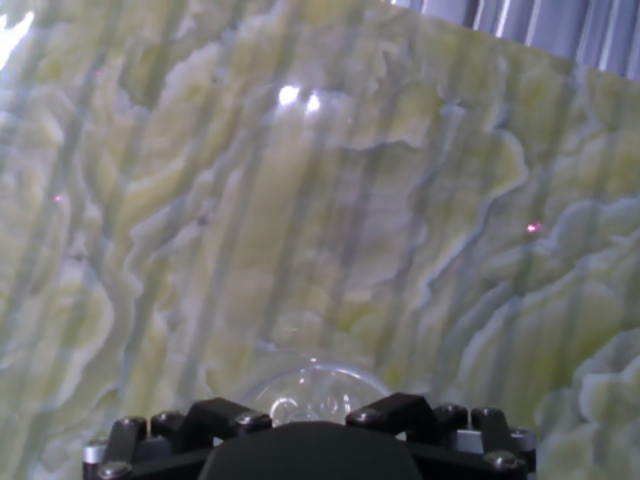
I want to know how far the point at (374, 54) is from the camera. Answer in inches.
about 16.8 in
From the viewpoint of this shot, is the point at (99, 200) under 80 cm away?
yes
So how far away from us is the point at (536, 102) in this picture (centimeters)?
about 43.4 cm
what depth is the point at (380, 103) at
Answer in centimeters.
about 42.5 cm
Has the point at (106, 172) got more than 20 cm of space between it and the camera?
yes
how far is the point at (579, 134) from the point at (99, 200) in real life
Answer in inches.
about 13.3 in
